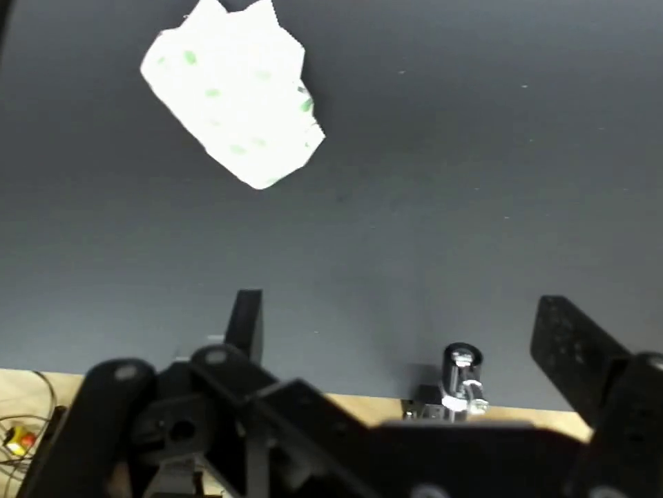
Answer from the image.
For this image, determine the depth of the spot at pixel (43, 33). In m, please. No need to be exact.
About 0.44 metres from the camera.
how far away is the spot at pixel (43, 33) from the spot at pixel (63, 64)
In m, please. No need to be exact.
roughly 0.03 metres
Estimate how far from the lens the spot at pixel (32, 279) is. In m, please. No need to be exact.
About 0.60 metres.
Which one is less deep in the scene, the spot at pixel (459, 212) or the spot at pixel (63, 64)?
Looks like the spot at pixel (63, 64).
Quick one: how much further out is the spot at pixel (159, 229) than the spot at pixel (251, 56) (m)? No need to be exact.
0.13 metres farther.
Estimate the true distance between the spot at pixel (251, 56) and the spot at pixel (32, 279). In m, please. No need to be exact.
Roughly 0.39 metres.
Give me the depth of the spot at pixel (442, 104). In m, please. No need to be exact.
0.51 metres or so.
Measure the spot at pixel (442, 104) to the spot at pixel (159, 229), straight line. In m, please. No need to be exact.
I'd say 0.34 metres.
